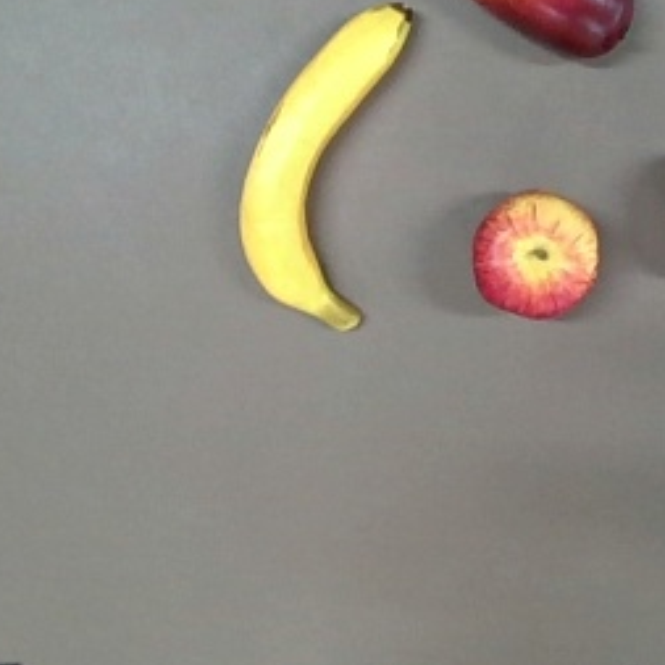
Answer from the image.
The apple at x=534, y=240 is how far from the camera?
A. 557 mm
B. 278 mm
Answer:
A.
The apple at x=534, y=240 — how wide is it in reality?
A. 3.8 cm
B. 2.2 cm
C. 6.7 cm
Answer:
C.
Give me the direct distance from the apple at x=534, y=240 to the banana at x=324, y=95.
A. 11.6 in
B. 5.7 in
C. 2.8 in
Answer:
B.
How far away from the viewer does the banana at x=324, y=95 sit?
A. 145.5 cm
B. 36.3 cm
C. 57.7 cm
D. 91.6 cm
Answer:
C.
